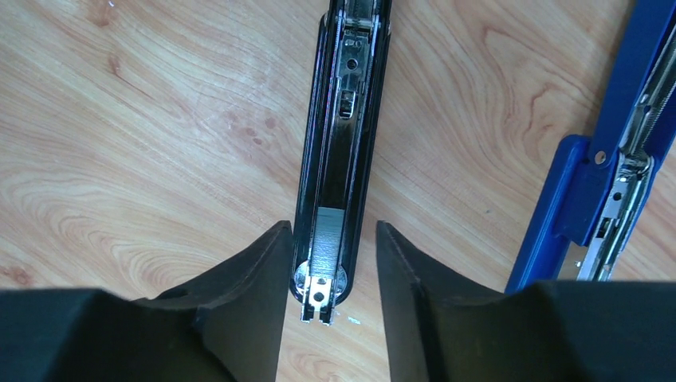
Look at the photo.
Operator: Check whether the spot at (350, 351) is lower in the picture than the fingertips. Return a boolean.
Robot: true
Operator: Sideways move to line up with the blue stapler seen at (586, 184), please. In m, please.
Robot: 0.124 right
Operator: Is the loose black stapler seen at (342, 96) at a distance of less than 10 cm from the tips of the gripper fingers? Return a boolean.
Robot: true
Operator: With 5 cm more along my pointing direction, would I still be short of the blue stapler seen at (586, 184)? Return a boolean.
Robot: false
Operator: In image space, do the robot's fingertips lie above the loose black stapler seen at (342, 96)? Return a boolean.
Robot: false
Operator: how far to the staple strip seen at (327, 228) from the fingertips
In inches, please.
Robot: 0.2
